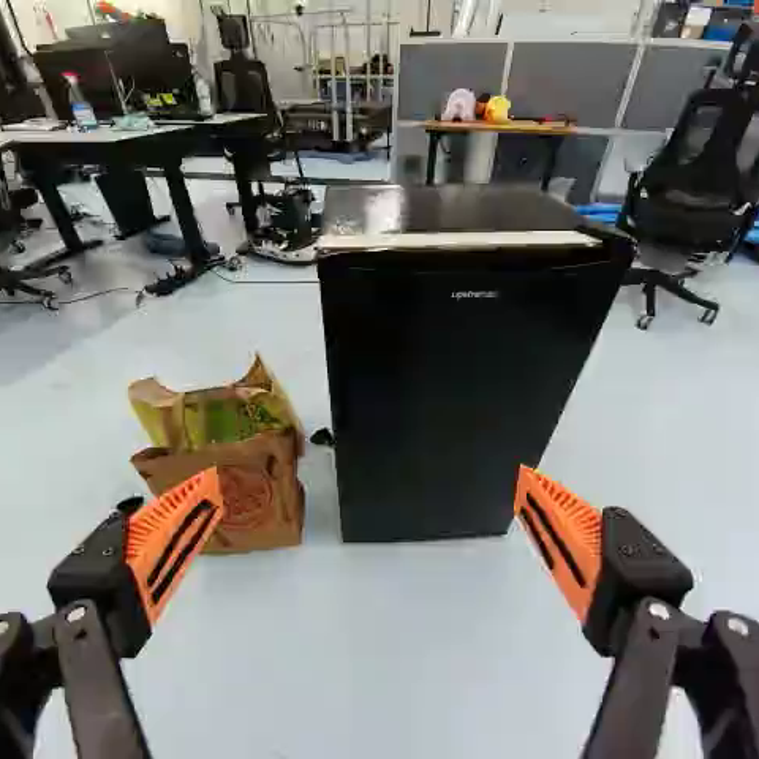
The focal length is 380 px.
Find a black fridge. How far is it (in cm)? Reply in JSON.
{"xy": [454, 397], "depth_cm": 70.1}
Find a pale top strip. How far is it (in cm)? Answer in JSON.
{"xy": [460, 242], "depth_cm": 56.3}
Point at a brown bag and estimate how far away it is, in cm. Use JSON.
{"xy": [250, 487], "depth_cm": 94.3}
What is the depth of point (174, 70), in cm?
200.7
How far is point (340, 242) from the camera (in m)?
0.566
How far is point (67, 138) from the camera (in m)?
1.521
